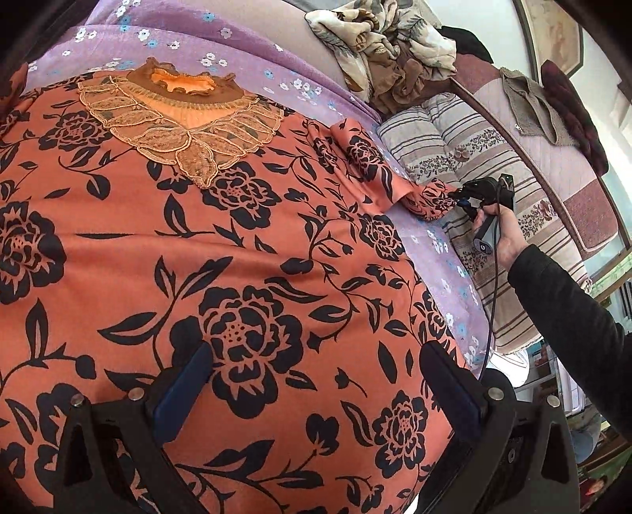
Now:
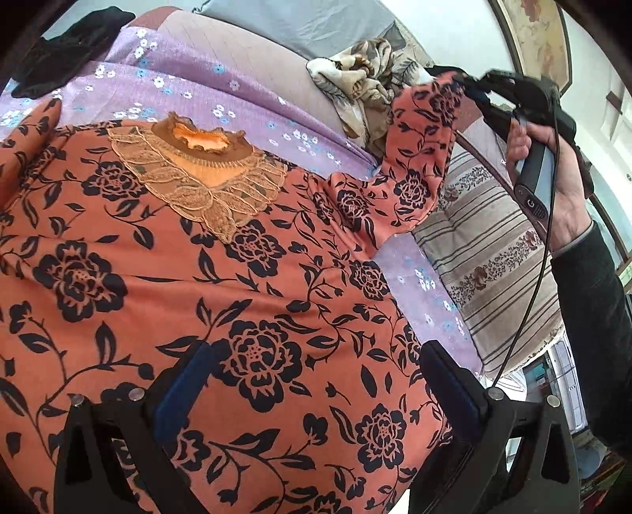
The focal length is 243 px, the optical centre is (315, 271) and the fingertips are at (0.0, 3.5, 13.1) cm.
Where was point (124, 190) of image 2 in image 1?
[84, 138]
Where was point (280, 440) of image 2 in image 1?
[275, 454]
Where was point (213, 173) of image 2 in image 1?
[194, 115]
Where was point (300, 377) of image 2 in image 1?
[300, 364]
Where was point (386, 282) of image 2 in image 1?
[400, 240]
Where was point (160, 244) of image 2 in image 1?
[117, 193]
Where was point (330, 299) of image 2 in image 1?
[337, 258]
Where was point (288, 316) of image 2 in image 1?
[283, 279]
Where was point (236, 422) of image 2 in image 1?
[212, 434]
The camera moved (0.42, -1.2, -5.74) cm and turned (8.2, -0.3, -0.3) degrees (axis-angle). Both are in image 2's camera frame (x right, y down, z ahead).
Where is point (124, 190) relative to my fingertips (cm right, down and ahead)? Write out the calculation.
Match in image 1: (84, 138)
Lens distortion: too large to triangulate
Depth by eye ≈ 17.6 cm
Right of the camera ≈ -19.1 cm
Down from the camera ≈ -8.1 cm
Offset = (right, down, depth) − fingertips = (-19.1, -8.1, 17.6) − (0.0, 3.5, 13.1) = (-19.1, -11.6, 4.5) cm
Between the fingers? no
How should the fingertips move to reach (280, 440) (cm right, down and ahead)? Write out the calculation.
Match in image 1: (275, 454)
Lens distortion: large, but it has little effect on this depth
Corrected for the turn = (275, 454) rotated by (-8.2, 0.3, 0.3) degrees = (270, 515)
Shift in y = 515 − 440 = 75 px
Pixels from centre = 515 − 271 = 244 px
Depth = (focal length × move down − pixels from centre × move ahead) ÷ shift = (243 × (-1.2) − 244 × (-5.74)) ÷ 75 = (-291.6 − (-1400.56)) ÷ 75 = 1108.96 ÷ 75 = 14.8 cm
Right of the camera ≈ -2.6 cm
Down from the camera ≈ 12.5 cm
Offset = (right, down, depth) − fingertips = (-2.6, 12.5, 14.8) − (0.0, 3.5, 13.1) = (-2.6, 9.0, 1.7) cm
Between the fingers? no
